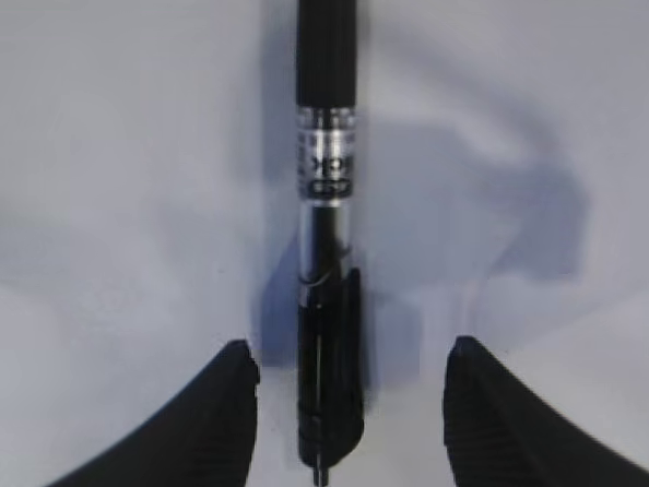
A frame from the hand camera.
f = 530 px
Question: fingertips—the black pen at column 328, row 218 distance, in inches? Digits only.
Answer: 1.3

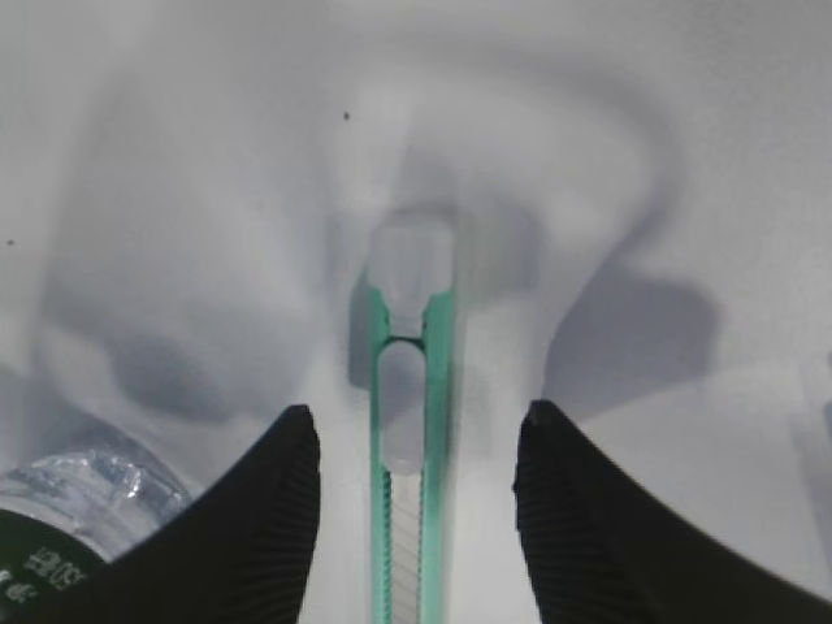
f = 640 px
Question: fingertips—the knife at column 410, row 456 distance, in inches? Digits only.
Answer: 0.4

